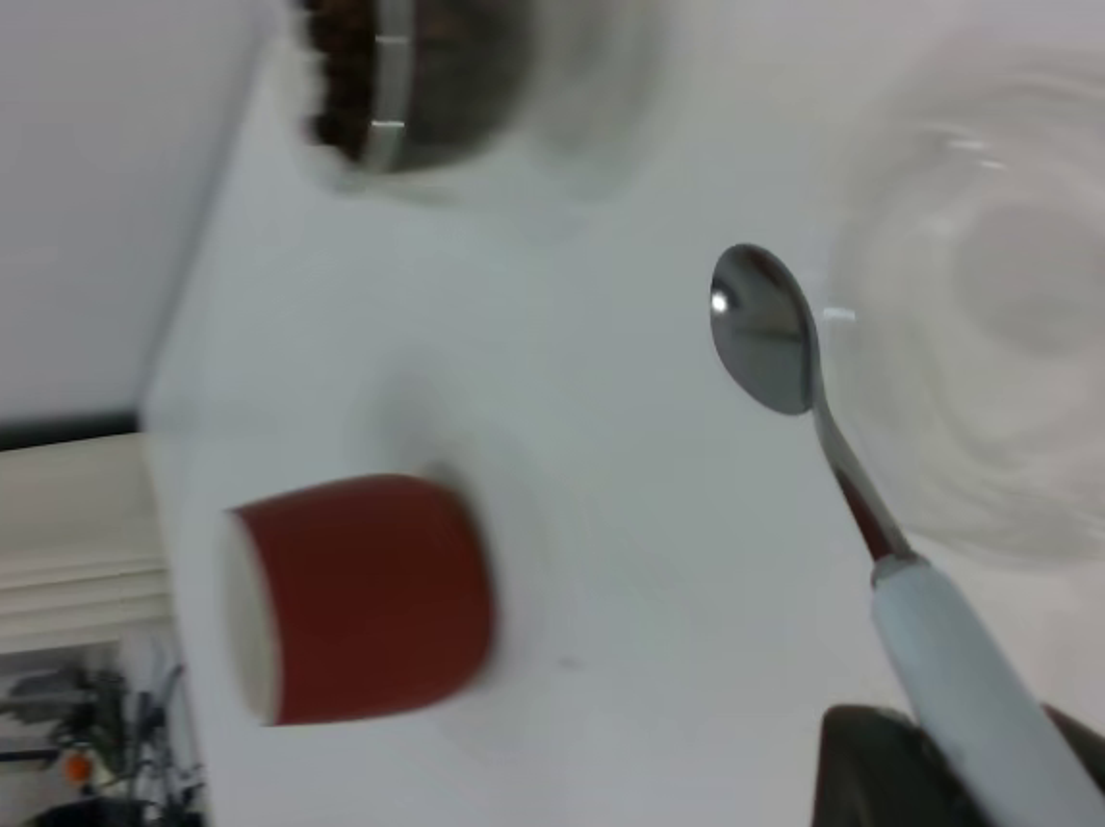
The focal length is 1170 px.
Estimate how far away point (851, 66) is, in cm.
24.6
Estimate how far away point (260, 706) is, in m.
0.427
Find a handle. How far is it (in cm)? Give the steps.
Position in the image: (1009, 754)
Endpoints: (954, 768), (1040, 708)
Apparent size = sqrt((1040 - 954)^2 + (768 - 708)^2) = 105 px
Actual size ≈ 1.0 cm
Distance = focal length * actual size / apparent size = 1170 * 1.0 / 105 = 11.1 cm
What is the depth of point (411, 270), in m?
0.463
